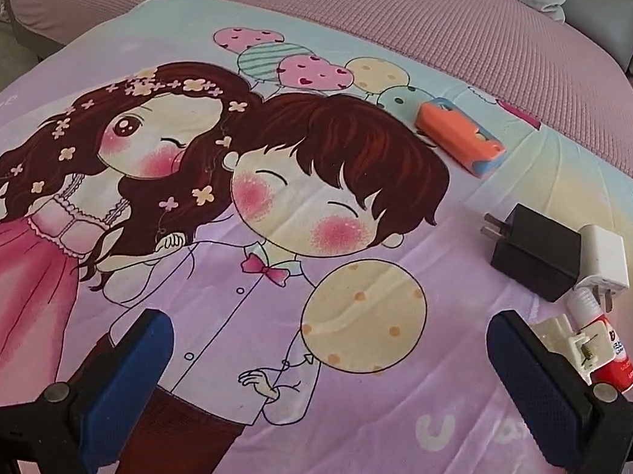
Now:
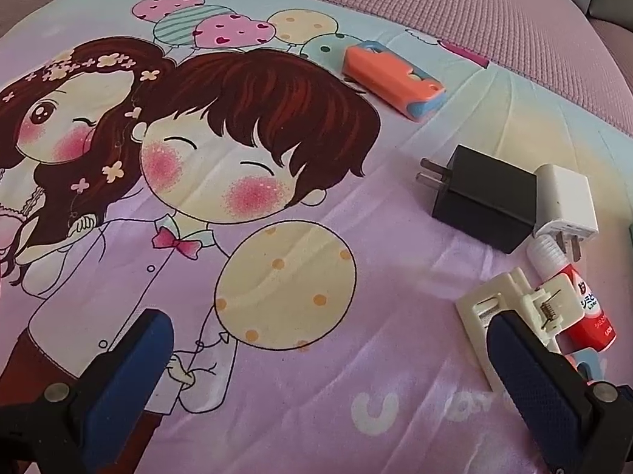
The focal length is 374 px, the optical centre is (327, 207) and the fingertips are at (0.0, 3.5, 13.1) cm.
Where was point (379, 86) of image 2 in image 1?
[448, 142]
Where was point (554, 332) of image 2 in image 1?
[589, 369]
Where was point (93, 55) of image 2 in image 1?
[178, 77]
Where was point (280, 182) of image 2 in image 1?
[364, 223]
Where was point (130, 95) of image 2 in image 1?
[219, 123]
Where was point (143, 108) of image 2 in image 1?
[233, 138]
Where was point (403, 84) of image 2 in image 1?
[470, 143]
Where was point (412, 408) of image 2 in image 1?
[466, 430]
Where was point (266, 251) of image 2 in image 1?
[349, 285]
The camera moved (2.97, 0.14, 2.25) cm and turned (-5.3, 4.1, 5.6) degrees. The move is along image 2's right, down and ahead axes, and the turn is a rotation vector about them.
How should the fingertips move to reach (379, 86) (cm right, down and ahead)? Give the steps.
Match in image 1: (448, 142)
Lens distortion: too large to triangulate
Depth ≈ 23.7 cm
Right of the camera ≈ 3.4 cm
Down from the camera ≈ -8.0 cm
Offset = (right, down, depth) − fingertips = (3.4, -8.0, 23.7) − (0.0, 3.5, 13.1) = (3.4, -11.5, 10.6) cm
Between the fingers? no
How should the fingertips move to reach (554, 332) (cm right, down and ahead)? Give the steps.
Match in image 1: (589, 369)
Lens distortion: too large to triangulate
Depth ≈ 12.6 cm
Right of the camera ≈ 9.3 cm
Down from the camera ≈ 5.1 cm
Offset = (right, down, depth) − fingertips = (9.3, 5.1, 12.6) − (0.0, 3.5, 13.1) = (9.3, 1.6, -0.5) cm
Between the fingers? no
